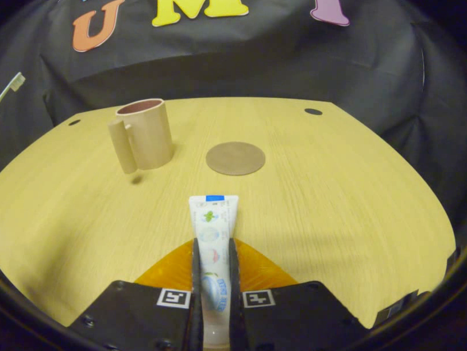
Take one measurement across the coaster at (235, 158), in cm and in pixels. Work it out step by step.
Actual span ~ 9.0 cm
Edges: (205, 158), (265, 158)
Span in the image = 265 - 205 = 60 px
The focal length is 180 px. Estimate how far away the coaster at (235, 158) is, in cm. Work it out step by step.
Depth = focal length * actual span / span in the image = 180 * 9.0 / 60 = 27.0 cm
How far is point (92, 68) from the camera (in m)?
0.540
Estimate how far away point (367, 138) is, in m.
0.308
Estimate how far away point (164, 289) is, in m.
0.067
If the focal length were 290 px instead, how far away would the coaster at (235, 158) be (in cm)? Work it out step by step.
Depth = focal length * actual span / span in the image = 290 * 9.0 / 60 = 43.5 cm
